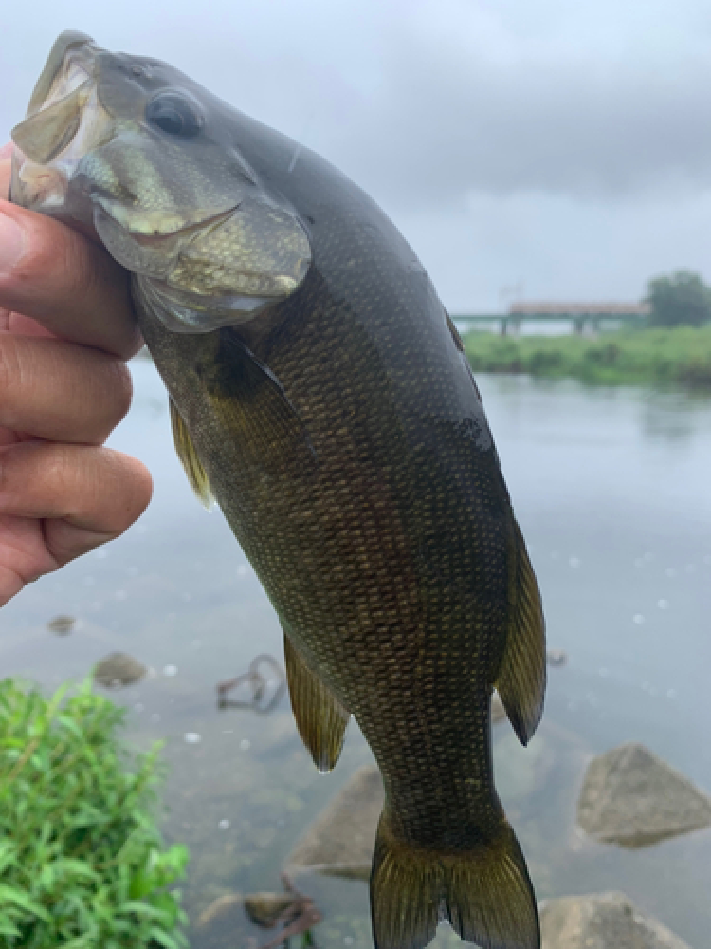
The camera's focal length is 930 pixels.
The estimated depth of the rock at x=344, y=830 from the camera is 46 inches.
